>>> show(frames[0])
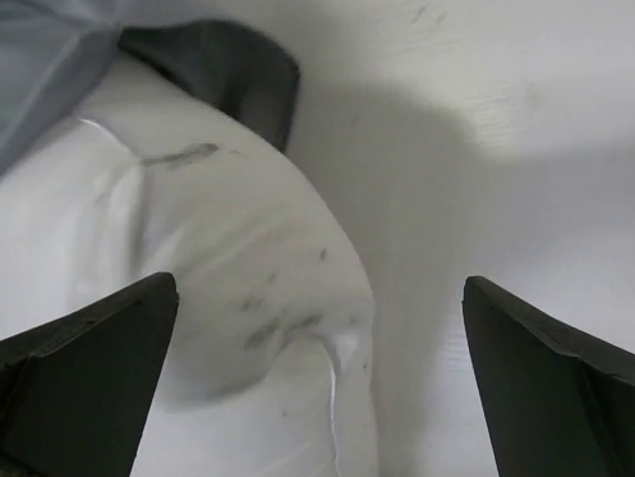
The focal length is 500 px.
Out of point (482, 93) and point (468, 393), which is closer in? Point (482, 93).
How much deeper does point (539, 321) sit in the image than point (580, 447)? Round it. 3 cm.
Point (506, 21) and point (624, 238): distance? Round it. 14 cm.
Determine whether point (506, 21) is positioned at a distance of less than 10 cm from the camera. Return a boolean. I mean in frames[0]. False
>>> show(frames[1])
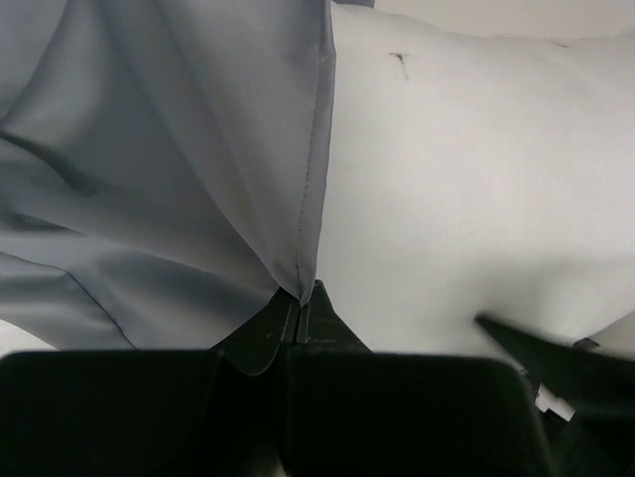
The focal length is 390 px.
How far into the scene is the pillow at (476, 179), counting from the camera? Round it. 26 cm.
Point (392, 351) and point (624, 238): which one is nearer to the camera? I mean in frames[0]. Point (624, 238).
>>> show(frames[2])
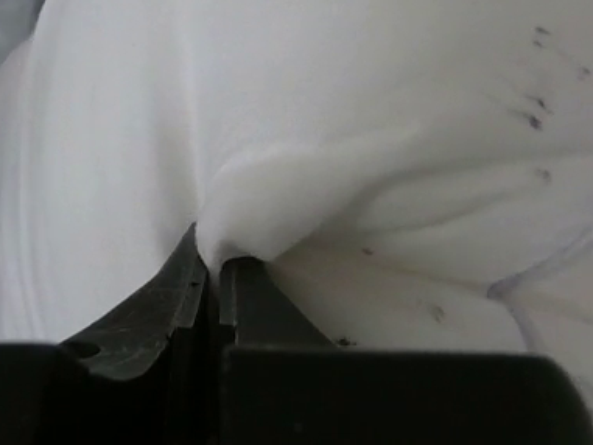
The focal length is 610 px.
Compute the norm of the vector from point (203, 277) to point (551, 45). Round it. 20 cm.
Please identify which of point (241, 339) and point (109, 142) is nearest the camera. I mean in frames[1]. Point (241, 339).
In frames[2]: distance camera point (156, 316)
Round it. 9 cm.
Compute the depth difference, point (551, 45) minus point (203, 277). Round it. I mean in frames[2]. 14 cm.
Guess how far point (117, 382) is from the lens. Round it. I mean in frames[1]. 3 cm.
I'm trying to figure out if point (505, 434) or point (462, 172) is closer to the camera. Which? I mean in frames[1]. Point (505, 434).
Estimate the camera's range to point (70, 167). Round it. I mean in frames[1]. 24 cm.
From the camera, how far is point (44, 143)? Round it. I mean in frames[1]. 23 cm.
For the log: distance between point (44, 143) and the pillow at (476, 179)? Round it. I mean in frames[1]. 27 cm.
